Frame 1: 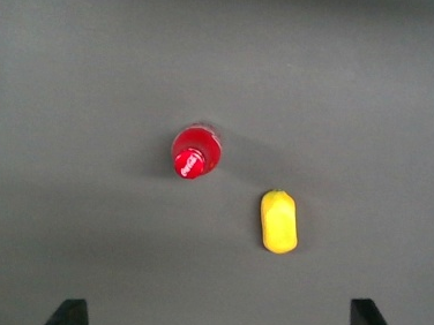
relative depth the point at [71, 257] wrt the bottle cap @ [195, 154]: 208 mm
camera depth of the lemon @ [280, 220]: 543 mm
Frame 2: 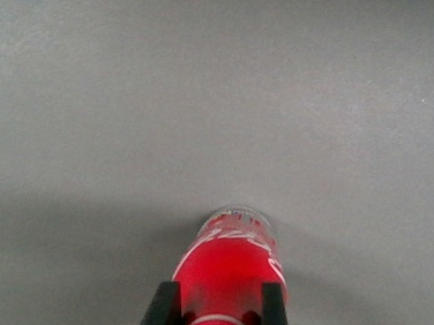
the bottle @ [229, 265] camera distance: 166 mm
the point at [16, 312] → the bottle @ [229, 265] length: 218 mm
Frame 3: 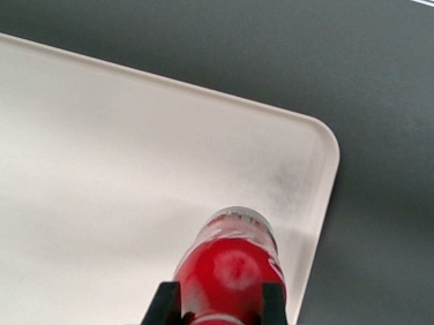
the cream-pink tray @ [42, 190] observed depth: 404 mm
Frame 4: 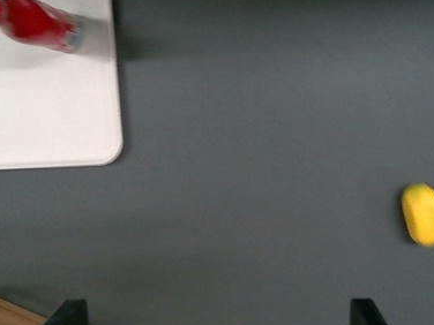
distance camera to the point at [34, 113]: 619 mm
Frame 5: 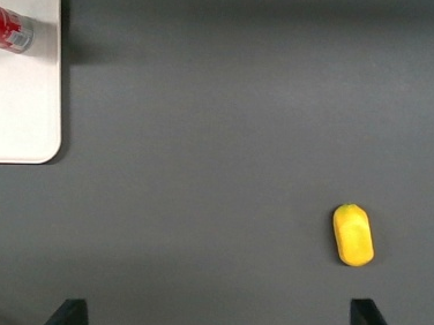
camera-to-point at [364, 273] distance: 600 mm
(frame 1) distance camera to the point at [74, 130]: 582 mm
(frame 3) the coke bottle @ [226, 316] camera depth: 130 mm
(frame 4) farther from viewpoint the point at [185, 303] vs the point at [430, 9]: The point at [185, 303]
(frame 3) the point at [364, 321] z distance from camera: 391 mm
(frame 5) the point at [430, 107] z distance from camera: 578 mm
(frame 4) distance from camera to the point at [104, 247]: 639 mm
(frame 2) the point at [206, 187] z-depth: 303 mm
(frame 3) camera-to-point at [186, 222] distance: 398 mm
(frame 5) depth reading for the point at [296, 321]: 614 mm
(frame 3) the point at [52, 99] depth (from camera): 406 mm
